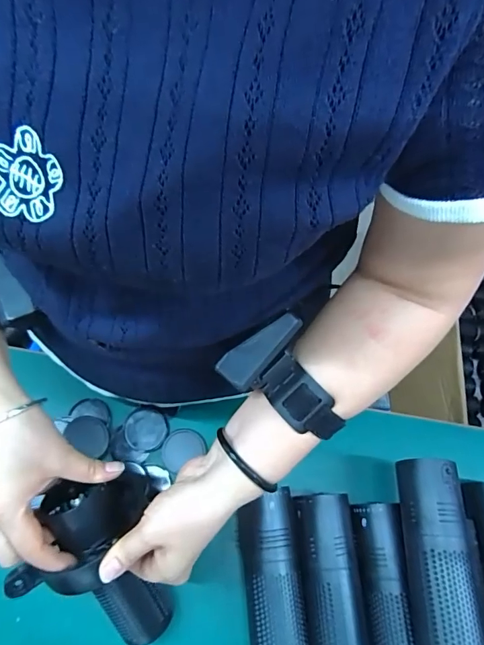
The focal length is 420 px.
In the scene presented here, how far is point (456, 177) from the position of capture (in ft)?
0.642

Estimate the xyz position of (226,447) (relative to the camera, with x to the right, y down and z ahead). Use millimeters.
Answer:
(-11, 92, 311)

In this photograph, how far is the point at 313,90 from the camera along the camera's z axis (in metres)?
0.142

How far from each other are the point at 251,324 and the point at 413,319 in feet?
0.365

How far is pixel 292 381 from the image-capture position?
30.7 cm

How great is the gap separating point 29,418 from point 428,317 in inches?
11.78

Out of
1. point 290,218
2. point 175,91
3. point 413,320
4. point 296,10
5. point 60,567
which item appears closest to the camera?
point 296,10

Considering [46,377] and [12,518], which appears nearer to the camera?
[12,518]

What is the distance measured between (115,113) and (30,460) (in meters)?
0.263

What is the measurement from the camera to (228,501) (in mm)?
306

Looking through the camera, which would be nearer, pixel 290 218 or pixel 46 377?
pixel 290 218

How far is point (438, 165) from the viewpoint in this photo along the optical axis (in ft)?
0.628

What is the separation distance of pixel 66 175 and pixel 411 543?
407 mm

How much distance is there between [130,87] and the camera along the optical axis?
155mm

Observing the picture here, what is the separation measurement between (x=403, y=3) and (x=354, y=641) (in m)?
0.458

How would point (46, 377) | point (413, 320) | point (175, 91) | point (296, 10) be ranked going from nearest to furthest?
point (296, 10), point (175, 91), point (413, 320), point (46, 377)

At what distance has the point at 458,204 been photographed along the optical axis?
0.206 meters

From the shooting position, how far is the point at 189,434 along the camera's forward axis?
49.5 centimetres

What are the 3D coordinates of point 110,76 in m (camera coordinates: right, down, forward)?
(-0.049, -0.092, 0.156)

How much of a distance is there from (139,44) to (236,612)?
1.595ft

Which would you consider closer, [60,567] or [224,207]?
[224,207]

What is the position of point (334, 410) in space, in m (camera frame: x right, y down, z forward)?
(0.065, 0.062, 0.302)

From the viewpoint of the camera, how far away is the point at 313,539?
16.36 inches
